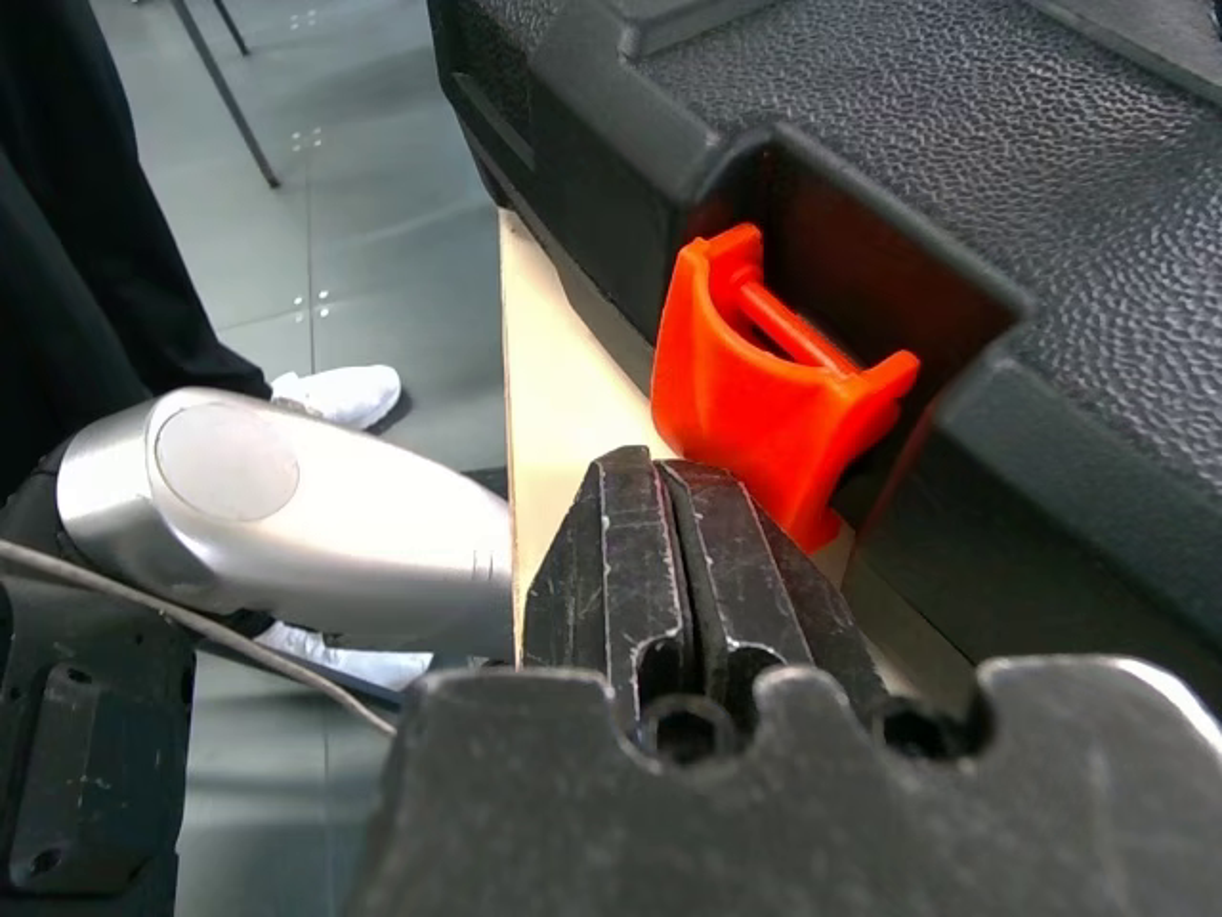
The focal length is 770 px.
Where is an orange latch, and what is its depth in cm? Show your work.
Pixel: (764, 392)
Opposite edges: (664, 299), (862, 452)
Size in the image = sqrt((862 - 664)^2 + (452 - 299)^2) = 250 px
Physical size ≈ 2.9 cm
Depth = focal length * physical size / size in the image = 770 * 2.9 / 250 = 8.9 cm
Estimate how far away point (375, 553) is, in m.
0.316
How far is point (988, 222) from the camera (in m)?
0.076
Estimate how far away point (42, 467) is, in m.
0.286
